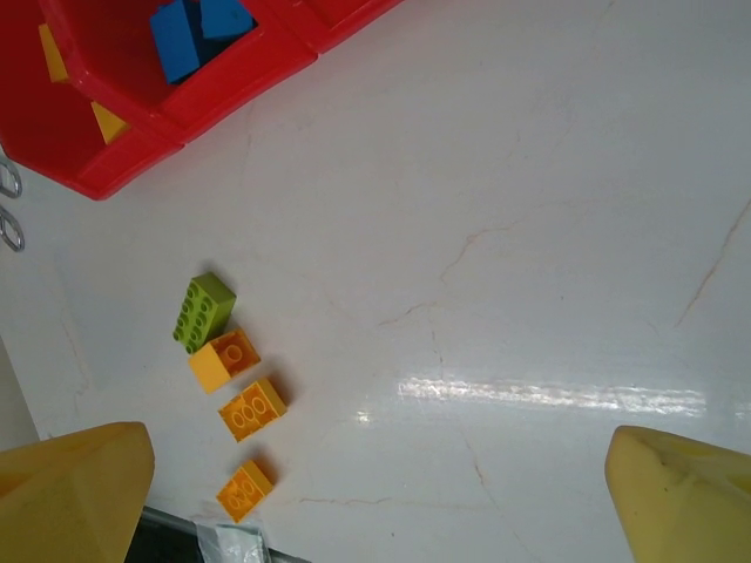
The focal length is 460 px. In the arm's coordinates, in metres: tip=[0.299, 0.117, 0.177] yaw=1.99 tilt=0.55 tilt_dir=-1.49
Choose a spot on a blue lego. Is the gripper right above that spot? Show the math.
Blue lego: pixel (225, 18)
Going straight down, the gripper lands at: (543, 269)
Error right in the picture ≈ -0.170 m
Error up in the picture ≈ 0.124 m
Picture right, in the arm's axes = (cos(yaw), sin(yaw)) = (cos(1.99), sin(1.99)) = (-0.407, 0.913)
Picture up, in the arm's axes = (-sin(yaw), cos(yaw)) = (-0.913, -0.407)
Move = error right × picture right + error up × picture up = -0.170 × (-0.407, 0.913) + 0.124 × (-0.913, -0.407) = (-0.044, -0.206) m
New position = tip + move = (0.299, 0.117) + (-0.044, -0.206) = (0.255, -0.089) m
Distance to move = √((-0.044)² + (-0.206)²) = 0.211 m
Lined up (within 0.02 m)? 0.211 ≥ 0.02, so no
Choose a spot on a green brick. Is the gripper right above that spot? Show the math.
Green brick: pixel (209, 299)
Going straight down, the gripper lands at: (543, 269)
Error right in the picture ≈ -0.228 m
Error up in the picture ≈ -0.052 m
Picture right, in the arm's axes = (cos(yaw), sin(yaw)) = (cos(1.99), sin(1.99)) = (-0.407, 0.913)
Picture up, in the arm's axes = (-sin(yaw), cos(yaw)) = (-0.913, -0.407)
Move = error right × picture right + error up × picture up = -0.228 × (-0.407, 0.913) + (-0.052) × (-0.913, -0.407) = (0.140, -0.187) m
New position = tip + move = (0.299, 0.117) + (0.140, -0.187) = (0.439, -0.070) m
Distance to move = √(0.140² + (-0.187)²) = 0.234 m
Lined up (within 0.02 m)? 0.234 ≥ 0.02, so no
